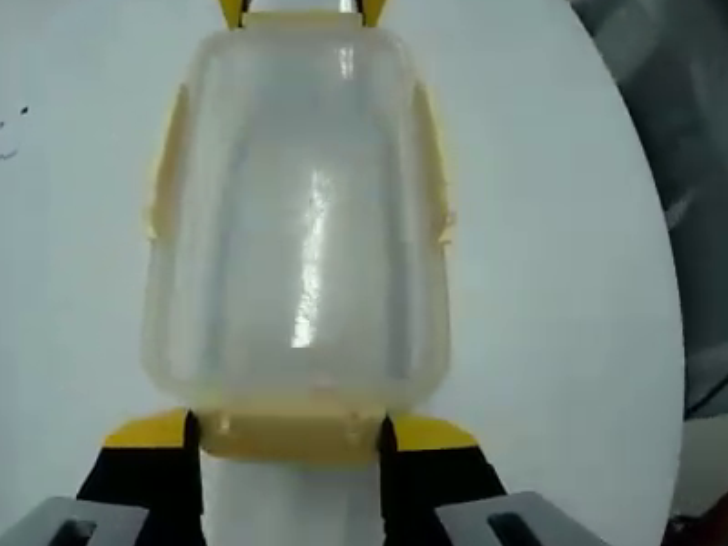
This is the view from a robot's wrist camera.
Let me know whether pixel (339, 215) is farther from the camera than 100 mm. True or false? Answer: True.
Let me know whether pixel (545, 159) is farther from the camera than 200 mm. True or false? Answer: True.
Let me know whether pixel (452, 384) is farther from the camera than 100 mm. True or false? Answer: True.
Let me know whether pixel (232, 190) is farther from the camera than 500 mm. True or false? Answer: False.
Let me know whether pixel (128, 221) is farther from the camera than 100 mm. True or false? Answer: True.
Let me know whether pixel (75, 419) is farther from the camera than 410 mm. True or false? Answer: False.
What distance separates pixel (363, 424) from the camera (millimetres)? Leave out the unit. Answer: 114
